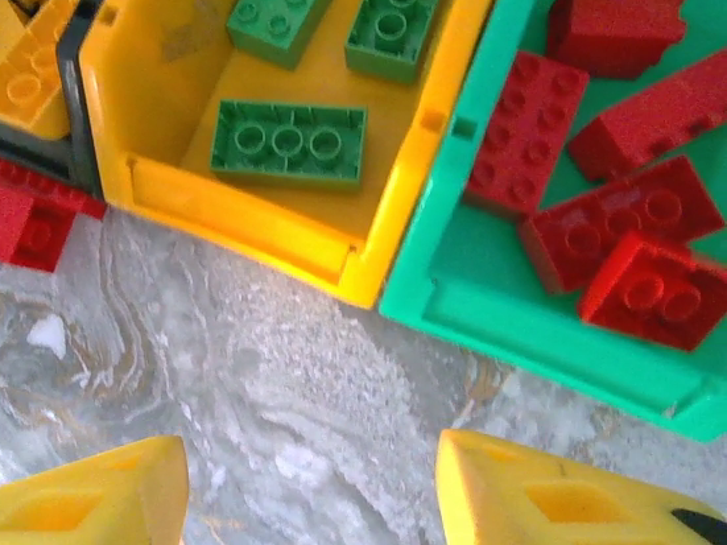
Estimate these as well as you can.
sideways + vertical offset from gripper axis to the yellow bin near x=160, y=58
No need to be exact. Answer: 6 cm to the left / 6 cm up
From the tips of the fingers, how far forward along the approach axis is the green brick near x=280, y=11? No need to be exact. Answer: 18 cm
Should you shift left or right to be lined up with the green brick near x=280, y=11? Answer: left
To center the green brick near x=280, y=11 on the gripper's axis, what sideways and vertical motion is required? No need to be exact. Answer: 1 cm to the left / 8 cm up
